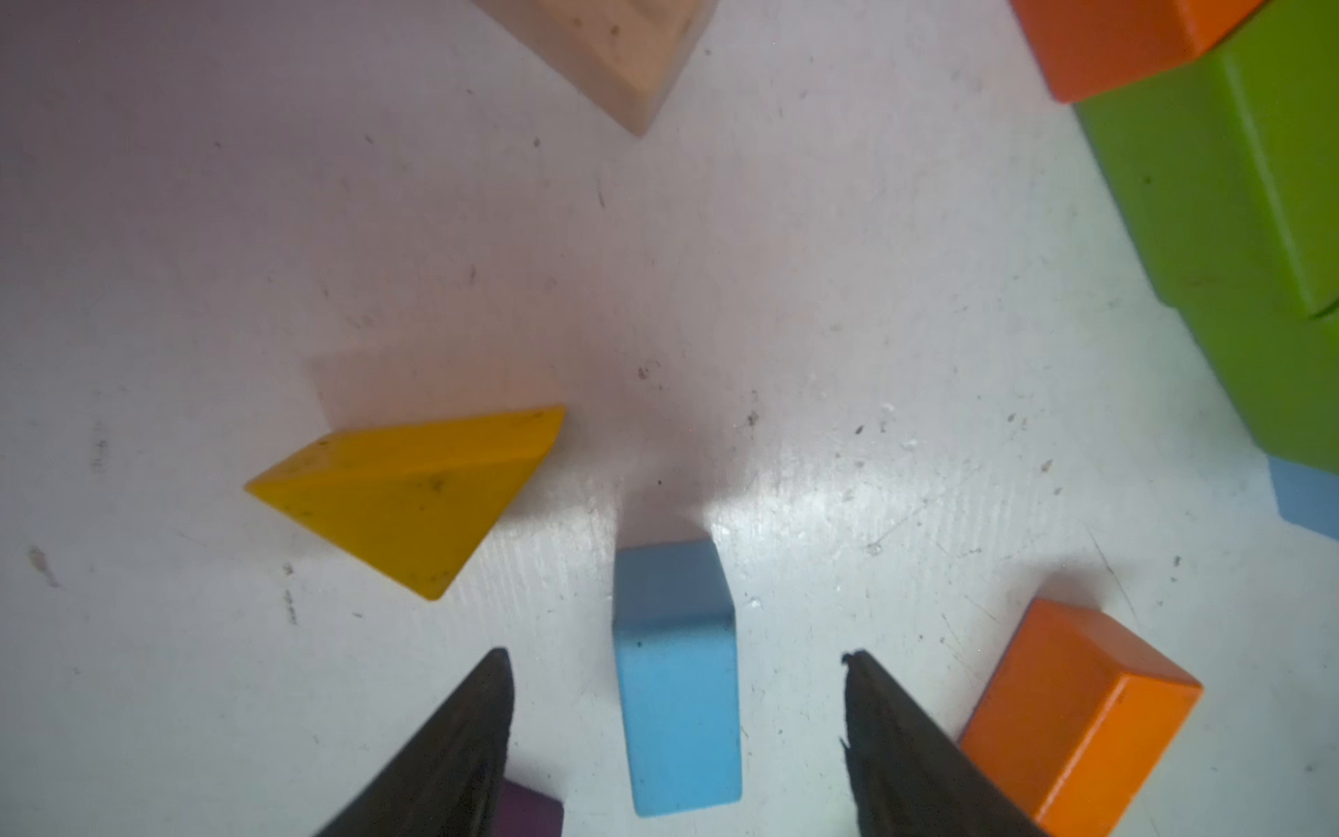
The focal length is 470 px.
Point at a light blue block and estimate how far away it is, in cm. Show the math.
Location: (676, 655)
Edges: (619, 684), (737, 672)
Apparent size = √((737 - 619)² + (684 - 672)²) = 119 px
Actual size ≈ 2.8 cm
Distance from the camera = focal length · actual size / apparent size = 470 · 2.8 / 119 = 11.1 cm
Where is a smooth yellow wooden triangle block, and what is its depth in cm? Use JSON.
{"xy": [406, 492], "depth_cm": 9.0}
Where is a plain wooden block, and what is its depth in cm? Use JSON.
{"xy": [621, 44], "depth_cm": 7.4}
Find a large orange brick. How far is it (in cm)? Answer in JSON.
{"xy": [1085, 707], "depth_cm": 13.0}
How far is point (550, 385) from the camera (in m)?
0.115
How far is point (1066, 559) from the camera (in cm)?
14.4
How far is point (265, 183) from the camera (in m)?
0.098
